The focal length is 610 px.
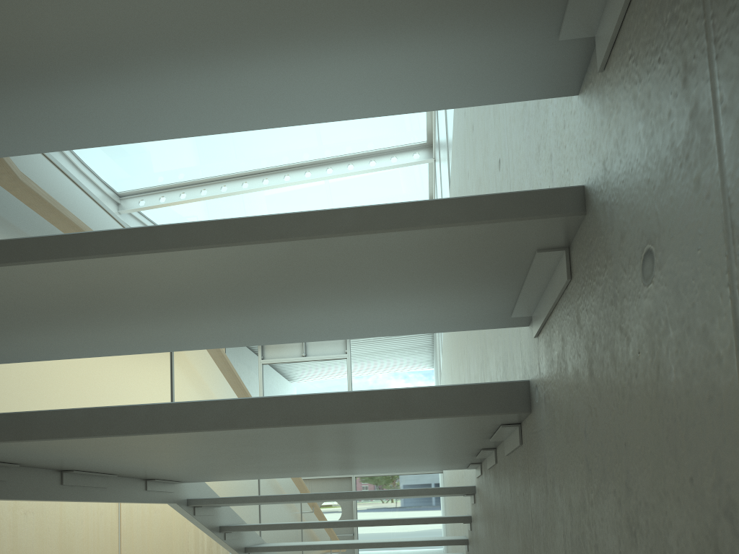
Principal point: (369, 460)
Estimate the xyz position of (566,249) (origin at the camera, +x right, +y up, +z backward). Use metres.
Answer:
(0.28, 0.30, -0.88)

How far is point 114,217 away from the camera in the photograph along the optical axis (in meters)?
2.66

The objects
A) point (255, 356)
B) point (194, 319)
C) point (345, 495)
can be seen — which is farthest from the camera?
point (255, 356)

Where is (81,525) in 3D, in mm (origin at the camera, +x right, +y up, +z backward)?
(-3673, -829, -7812)

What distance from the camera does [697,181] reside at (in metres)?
0.46

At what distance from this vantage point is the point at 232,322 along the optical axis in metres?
1.15

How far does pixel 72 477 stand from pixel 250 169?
7.44 meters

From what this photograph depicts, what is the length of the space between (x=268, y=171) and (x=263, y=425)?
8257 millimetres

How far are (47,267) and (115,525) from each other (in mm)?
8537

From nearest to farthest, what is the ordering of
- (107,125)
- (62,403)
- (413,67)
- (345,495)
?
(413,67), (107,125), (62,403), (345,495)

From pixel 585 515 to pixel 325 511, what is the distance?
41.2 ft

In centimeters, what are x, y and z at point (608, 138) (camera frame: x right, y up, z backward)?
(26, 35, -67)

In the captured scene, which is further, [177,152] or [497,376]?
[177,152]

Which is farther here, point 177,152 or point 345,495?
point 177,152

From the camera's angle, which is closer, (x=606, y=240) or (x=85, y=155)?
(x=606, y=240)

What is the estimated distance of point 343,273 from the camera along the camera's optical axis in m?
0.94

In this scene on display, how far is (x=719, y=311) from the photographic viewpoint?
440mm

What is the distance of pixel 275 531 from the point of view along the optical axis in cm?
509

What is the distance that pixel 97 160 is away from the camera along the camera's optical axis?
7821 mm

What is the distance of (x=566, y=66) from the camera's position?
734 mm

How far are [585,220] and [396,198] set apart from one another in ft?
31.9

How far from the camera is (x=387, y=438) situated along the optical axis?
5.28 feet

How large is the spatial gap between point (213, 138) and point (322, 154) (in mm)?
1458
